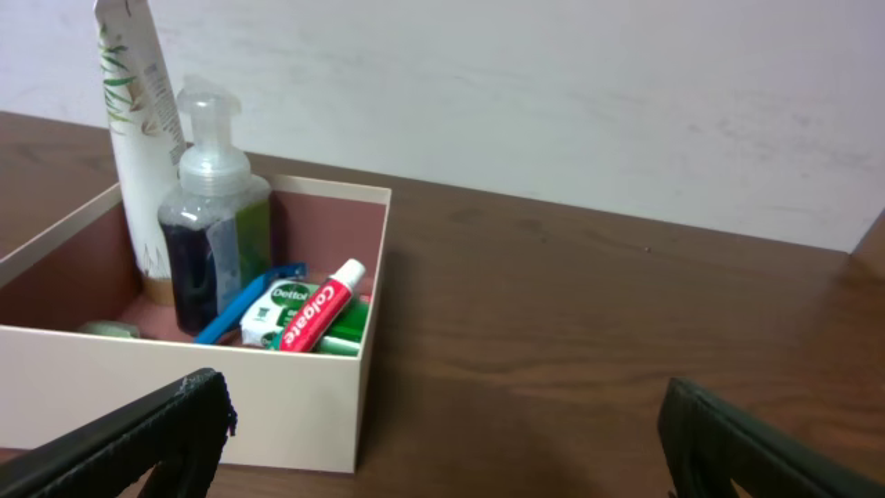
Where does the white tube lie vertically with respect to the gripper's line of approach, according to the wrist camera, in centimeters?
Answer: 4.3 cm up
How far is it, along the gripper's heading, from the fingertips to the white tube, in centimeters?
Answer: 19.6 cm
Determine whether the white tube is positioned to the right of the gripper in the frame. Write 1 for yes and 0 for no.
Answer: 0
